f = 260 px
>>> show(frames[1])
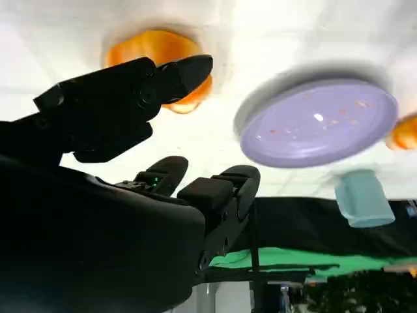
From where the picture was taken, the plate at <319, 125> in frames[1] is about 35.8 cm away.
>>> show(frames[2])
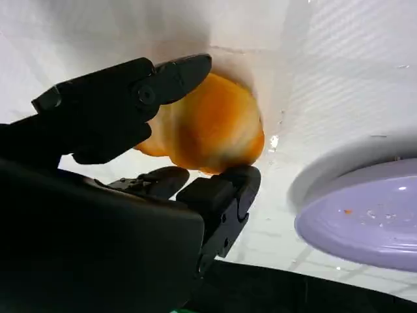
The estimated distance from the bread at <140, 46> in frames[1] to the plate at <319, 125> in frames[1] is 26.0 cm.
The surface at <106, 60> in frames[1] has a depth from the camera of 25.0 cm.
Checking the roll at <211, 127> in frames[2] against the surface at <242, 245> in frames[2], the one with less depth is the roll at <211, 127> in frames[2].
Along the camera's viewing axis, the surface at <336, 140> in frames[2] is 17.9 cm out.
